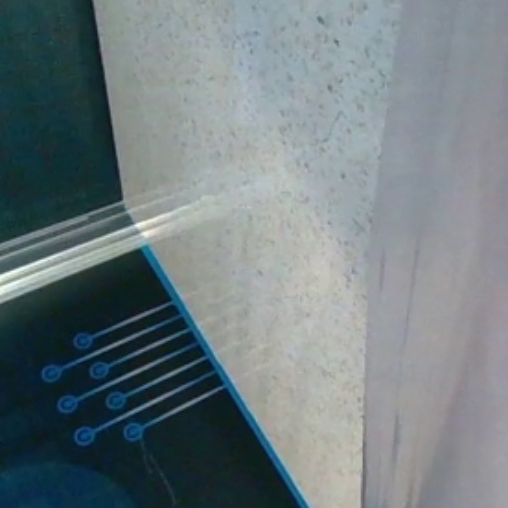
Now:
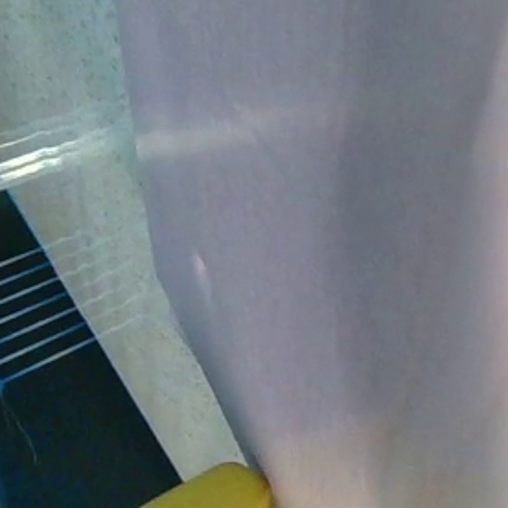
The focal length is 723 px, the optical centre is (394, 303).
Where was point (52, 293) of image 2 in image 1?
[184, 343]
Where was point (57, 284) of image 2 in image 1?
[189, 335]
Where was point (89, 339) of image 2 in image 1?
[219, 386]
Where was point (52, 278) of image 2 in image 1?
[185, 330]
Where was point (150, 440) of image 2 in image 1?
[279, 484]
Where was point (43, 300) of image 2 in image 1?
[176, 350]
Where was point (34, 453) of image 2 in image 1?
[172, 496]
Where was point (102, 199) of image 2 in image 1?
[273, 242]
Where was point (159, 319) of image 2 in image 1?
[323, 354]
